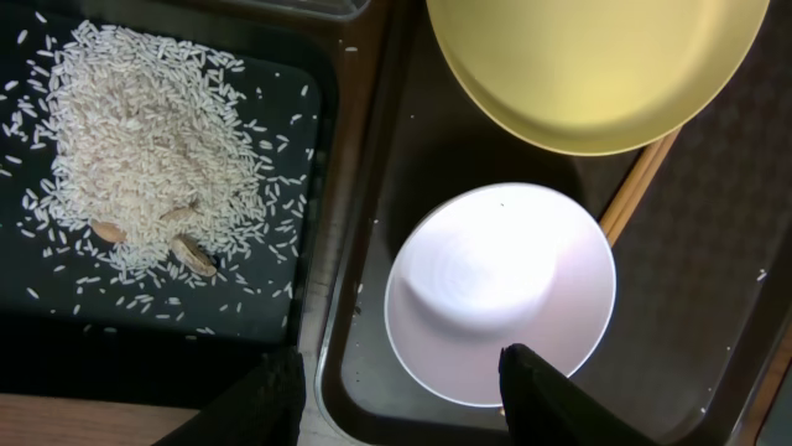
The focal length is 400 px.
### how far is the round yellow plate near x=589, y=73 off the gripper line vertically in the hand cam
A rough figure will do.
5cm up

### How far does the white bowl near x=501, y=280 sit to either side of the jaws? A rough figure will do.
6cm right

### Is the black tray near x=670, y=372 right of the gripper or left of it?
Right

### side-to-side offset of the round yellow plate from fingertips
A rough figure will do.
11cm right

### Which direction, up or down in its own view, must the hand go to point right at the black tray near x=670, y=372?
Down

